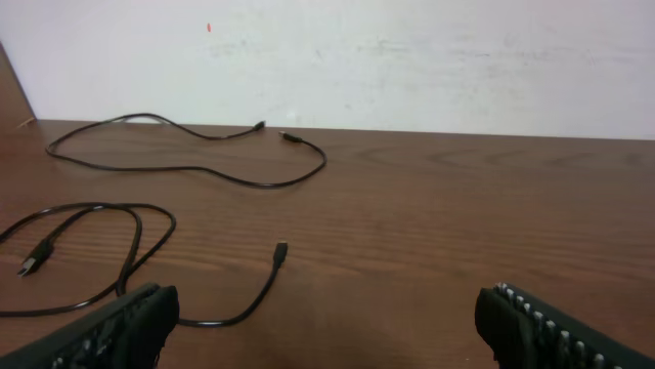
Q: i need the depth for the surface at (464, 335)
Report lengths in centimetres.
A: ~27.0 cm
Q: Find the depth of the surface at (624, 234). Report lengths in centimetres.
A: ~38.4 cm
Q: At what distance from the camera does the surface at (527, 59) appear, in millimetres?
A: ~548 mm
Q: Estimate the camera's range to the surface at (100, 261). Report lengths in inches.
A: ~12.8 in
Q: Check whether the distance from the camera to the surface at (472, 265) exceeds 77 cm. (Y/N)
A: N
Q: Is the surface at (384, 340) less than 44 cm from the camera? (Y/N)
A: Y
